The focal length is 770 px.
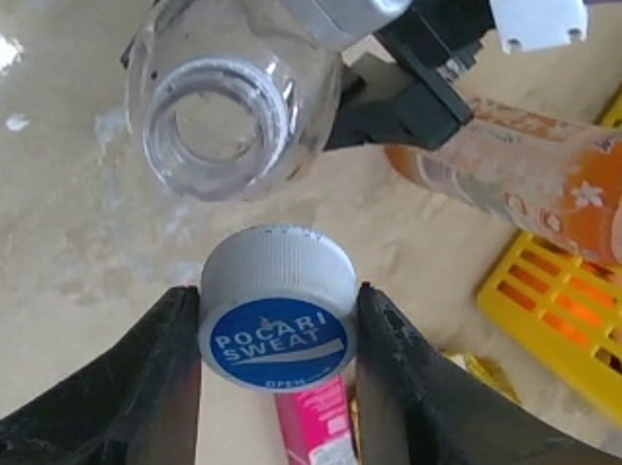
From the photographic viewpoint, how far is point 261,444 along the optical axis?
52.3 cm

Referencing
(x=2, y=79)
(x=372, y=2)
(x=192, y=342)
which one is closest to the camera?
(x=192, y=342)

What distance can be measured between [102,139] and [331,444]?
250mm

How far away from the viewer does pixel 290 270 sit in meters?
0.135

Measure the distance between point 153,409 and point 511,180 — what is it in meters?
0.326

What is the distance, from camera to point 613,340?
47.2cm

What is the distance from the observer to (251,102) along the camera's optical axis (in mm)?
172

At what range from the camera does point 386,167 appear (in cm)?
49.9

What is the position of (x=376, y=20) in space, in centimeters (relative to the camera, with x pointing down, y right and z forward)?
(-4.6, 1.4, 16.7)

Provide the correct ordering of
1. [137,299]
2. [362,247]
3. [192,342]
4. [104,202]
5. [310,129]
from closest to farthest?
[192,342], [310,129], [104,202], [137,299], [362,247]

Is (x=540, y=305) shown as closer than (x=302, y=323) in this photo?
No

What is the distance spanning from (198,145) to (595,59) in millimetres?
464

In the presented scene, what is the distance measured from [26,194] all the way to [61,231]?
0.028 meters

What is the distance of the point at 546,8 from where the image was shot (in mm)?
163

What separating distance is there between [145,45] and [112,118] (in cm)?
20.4

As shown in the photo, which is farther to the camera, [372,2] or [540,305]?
[540,305]

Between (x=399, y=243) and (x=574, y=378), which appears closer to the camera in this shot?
(x=574, y=378)

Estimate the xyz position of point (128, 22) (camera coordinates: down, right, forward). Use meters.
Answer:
(-0.106, -0.093, 0.384)

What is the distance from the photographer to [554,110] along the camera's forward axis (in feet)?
1.839

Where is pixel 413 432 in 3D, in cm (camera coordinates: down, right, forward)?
(2.2, 1.1, 8.4)

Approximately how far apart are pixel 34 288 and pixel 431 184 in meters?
0.233

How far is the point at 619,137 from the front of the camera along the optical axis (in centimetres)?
36.1

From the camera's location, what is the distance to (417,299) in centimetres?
55.3
